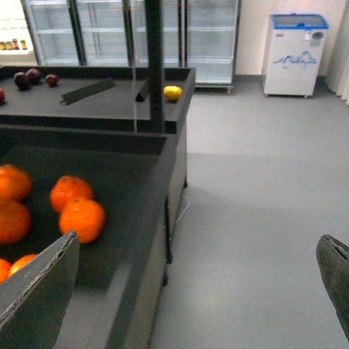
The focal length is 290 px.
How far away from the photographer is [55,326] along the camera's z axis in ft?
0.273

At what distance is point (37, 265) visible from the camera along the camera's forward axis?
0.078 metres

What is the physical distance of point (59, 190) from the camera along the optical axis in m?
0.654

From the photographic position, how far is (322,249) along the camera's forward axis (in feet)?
0.317

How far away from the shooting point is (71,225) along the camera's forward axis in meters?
0.576

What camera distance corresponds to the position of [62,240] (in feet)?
0.292

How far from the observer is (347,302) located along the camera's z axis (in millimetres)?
84

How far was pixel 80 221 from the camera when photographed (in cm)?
58.1

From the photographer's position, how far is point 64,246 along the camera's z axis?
0.284ft
